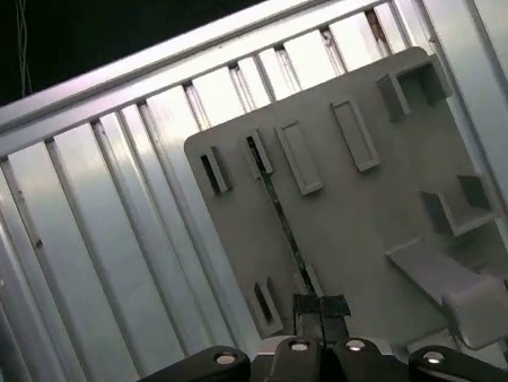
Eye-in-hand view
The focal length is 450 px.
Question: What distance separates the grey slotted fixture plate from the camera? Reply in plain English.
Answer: Depth: 13.5 in.

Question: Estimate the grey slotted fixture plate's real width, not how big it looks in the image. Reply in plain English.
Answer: 7.9 in, roughly.

